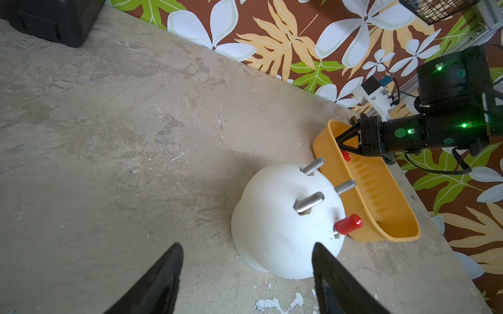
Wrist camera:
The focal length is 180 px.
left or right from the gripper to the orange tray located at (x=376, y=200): right
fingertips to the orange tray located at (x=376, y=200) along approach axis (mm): 253
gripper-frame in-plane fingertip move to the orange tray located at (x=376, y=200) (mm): right by 289 and down by 181
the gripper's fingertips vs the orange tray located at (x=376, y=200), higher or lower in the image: lower
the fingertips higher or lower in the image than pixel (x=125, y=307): higher
